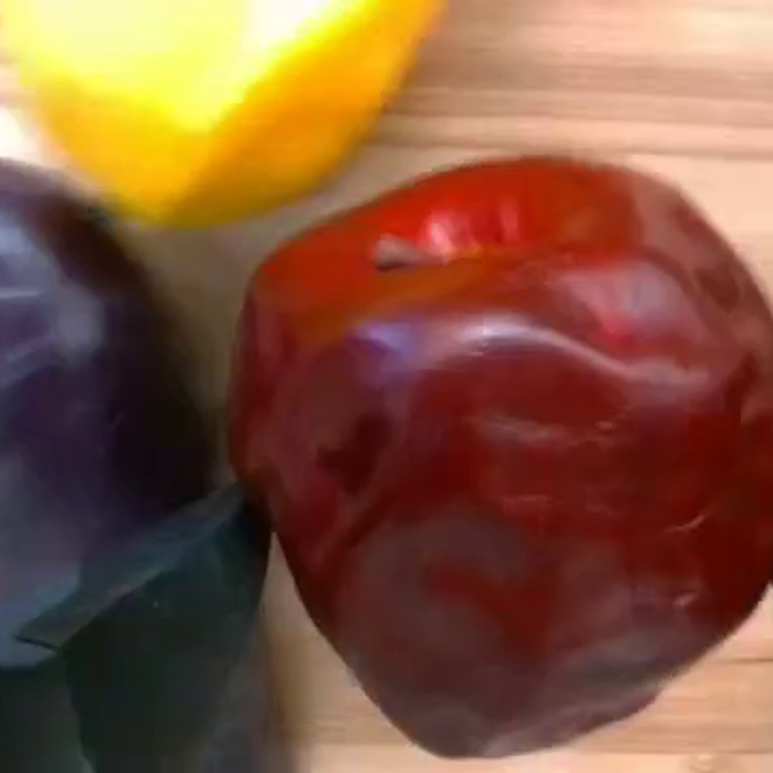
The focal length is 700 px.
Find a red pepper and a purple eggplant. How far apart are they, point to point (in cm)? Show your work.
Red pepper: pixel (514, 428), depth ≈ 7.5 cm
Purple eggplant: pixel (35, 398), depth ≈ 9.7 cm
Gap across the image ≈ 6.5 cm
Depth gap = 9.7 − 7.5 = 2.2 cm
Straight-line distance = √(gap across the image² + depth gap²) = √(6.5² + 2.2²) = 6.9 cm
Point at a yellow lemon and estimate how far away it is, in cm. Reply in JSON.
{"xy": [207, 99], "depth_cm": 8.0}
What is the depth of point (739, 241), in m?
0.130
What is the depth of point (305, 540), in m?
0.088
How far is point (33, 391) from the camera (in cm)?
9.7
